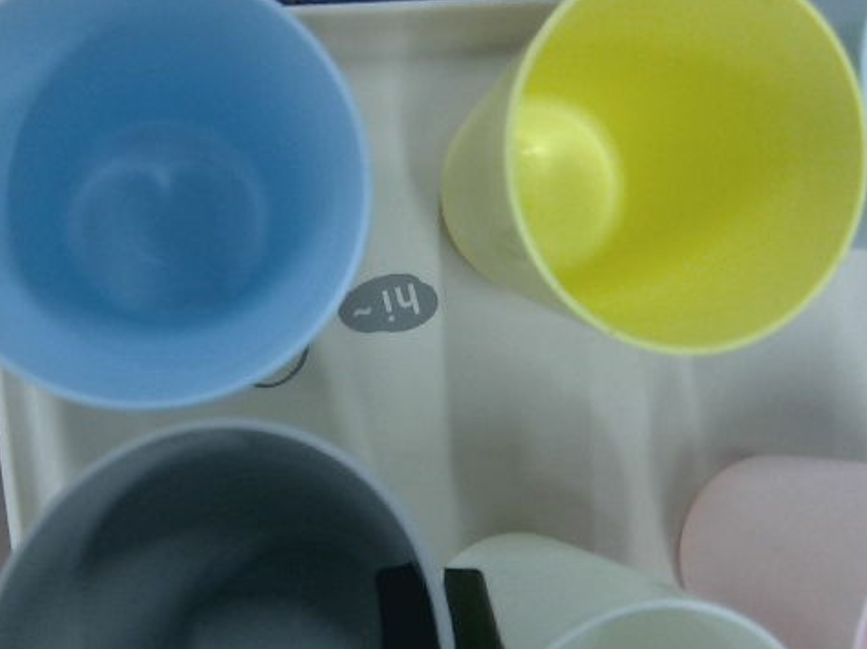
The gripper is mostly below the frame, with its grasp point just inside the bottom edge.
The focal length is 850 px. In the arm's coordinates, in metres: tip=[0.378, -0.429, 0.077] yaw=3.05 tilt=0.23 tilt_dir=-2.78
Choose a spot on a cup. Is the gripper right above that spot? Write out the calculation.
Cup: pixel (134, 154)
Spot straight below the gripper: (381, 556)
Gap right in the image ≈ -0.057 m
Gap up in the image ≈ 0.100 m
Image right, in the arm's axes = (cos(yaw), sin(yaw)) = (cos(3.05), sin(3.05)) = (-0.996, 0.091)
Image up, in the arm's axes = (-sin(yaw), cos(yaw)) = (-0.091, -0.996)
Move = gap right × image right + gap up × image up = -0.057 × (-0.996, 0.091) + 0.100 × (-0.091, -0.996) = (0.048, -0.105) m
Goal = tip + move = (0.378, -0.429) + (0.048, -0.105) = (0.426, -0.534) m
Length of the move = √(0.048² + (-0.105)²) = 0.115 m
Lined up (within 0.02 m)? 0.115 ≥ 0.02, so no
